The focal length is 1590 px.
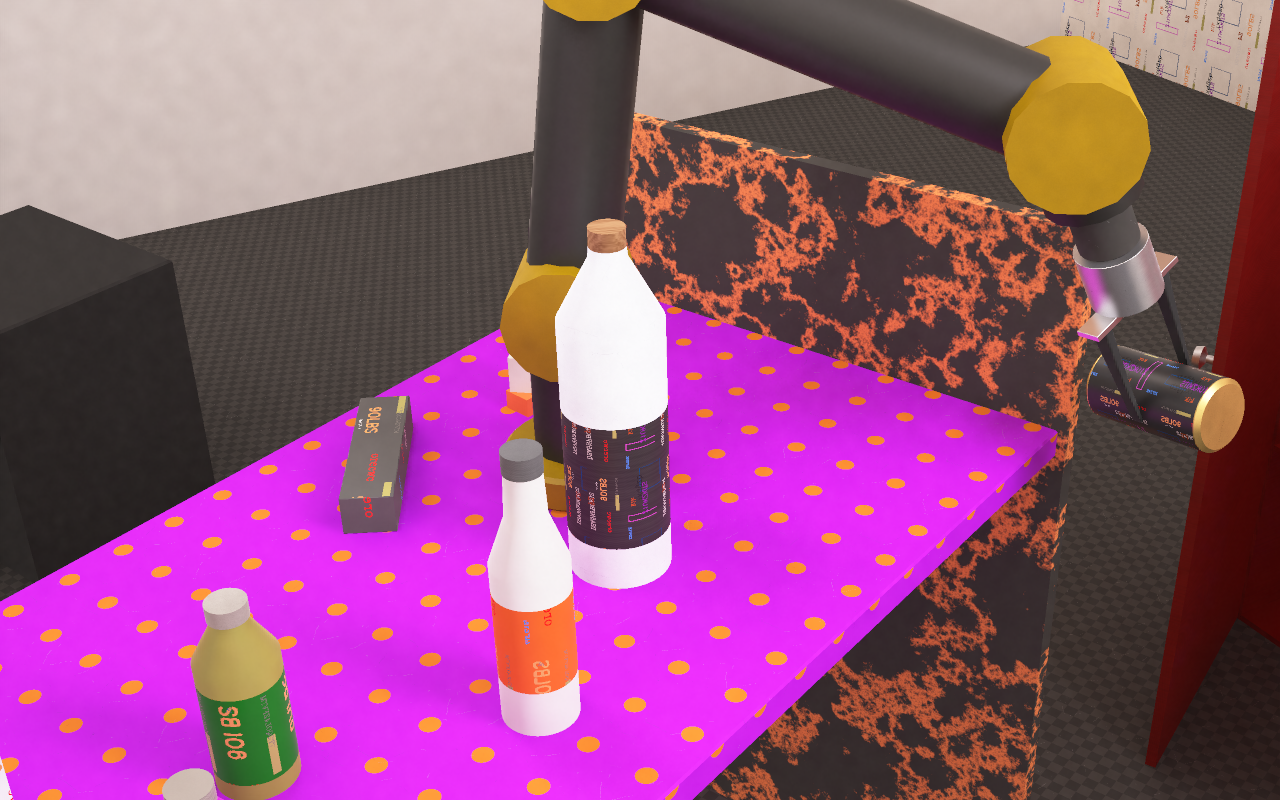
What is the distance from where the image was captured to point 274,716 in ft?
3.63

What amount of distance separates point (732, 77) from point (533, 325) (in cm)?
317.3

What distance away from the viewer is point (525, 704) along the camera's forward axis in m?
1.17

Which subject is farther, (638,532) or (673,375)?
(673,375)

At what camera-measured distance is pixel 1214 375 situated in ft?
4.40

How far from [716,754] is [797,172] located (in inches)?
26.27

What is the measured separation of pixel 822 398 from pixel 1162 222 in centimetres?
235.2

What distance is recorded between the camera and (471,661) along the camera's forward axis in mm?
1258

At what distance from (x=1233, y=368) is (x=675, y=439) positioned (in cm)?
74.2

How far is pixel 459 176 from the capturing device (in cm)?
406.0

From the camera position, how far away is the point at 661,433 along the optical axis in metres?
1.29

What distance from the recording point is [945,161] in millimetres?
4051

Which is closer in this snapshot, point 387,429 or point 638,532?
point 638,532

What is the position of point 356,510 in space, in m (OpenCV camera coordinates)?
(-0.251, 0.098, 1.406)

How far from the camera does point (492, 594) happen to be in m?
1.14

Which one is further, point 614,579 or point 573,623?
point 614,579

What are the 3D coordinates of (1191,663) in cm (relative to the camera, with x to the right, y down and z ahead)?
(74.8, 35.7, 215.4)
